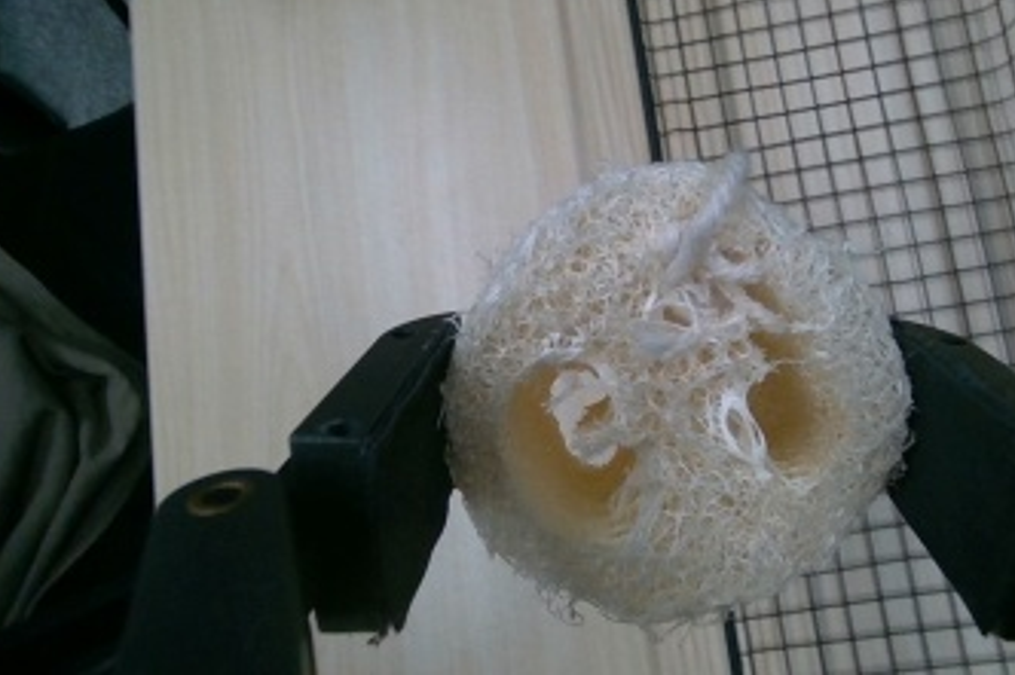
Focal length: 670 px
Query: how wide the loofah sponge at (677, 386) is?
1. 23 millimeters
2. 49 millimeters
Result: 2. 49 millimeters
